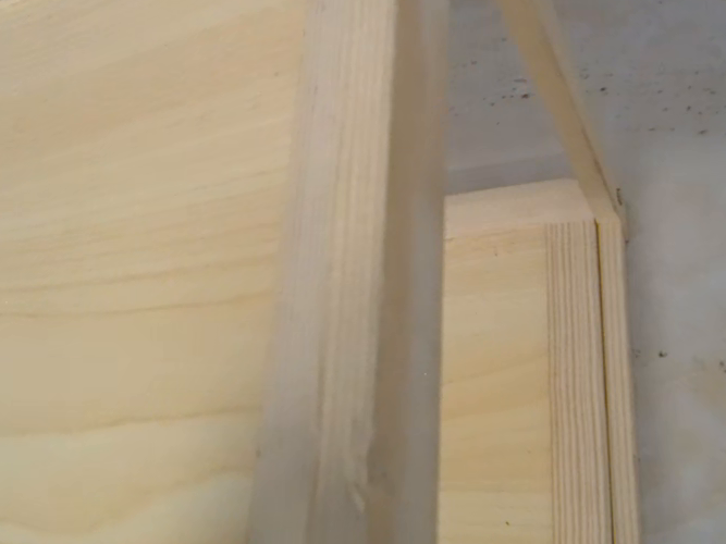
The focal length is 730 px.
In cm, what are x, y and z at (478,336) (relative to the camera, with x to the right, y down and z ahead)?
(4.6, 2.4, 31.6)

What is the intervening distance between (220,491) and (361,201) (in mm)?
49

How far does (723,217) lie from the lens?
1.014 ft

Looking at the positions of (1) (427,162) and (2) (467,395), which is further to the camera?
(2) (467,395)

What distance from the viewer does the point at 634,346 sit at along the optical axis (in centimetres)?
30.8

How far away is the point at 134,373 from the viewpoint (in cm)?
13.6

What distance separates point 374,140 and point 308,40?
3.5 cm

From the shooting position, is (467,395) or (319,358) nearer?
(319,358)

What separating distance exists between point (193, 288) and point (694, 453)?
0.222 metres

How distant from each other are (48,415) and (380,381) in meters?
0.084

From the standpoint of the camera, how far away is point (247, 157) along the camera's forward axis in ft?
0.459

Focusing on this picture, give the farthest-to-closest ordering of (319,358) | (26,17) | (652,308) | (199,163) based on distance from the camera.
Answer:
(652,308) → (26,17) → (199,163) → (319,358)

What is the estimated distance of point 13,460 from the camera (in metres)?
0.144

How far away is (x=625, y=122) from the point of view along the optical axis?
33.9cm

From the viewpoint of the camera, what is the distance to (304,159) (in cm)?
12.2

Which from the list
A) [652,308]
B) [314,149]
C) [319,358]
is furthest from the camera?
[652,308]

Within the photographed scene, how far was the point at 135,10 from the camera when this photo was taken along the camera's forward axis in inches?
6.84

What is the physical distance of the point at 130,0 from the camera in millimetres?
176

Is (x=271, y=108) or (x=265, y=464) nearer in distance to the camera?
(x=265, y=464)

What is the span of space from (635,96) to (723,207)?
0.204 ft

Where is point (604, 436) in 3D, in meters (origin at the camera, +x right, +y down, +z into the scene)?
(0.085, 0.055, 0.282)

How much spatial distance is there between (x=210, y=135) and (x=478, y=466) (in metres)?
0.195

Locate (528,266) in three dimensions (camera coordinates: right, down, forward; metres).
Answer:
(0.066, -0.003, 0.316)
